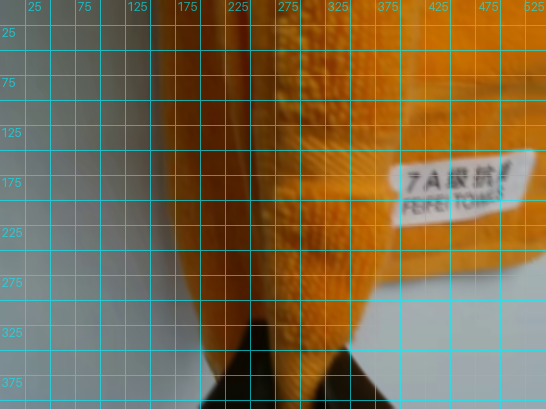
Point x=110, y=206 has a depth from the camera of 19.1 cm.
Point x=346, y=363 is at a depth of 9.5 cm.
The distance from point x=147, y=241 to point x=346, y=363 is 12.6 cm.
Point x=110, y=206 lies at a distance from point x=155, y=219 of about 1.7 cm.
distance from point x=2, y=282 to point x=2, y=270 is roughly 0.5 cm
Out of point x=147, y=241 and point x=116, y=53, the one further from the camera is point x=147, y=241.
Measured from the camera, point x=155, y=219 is 19.9 cm away.
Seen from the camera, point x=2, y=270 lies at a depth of 19.0 cm.
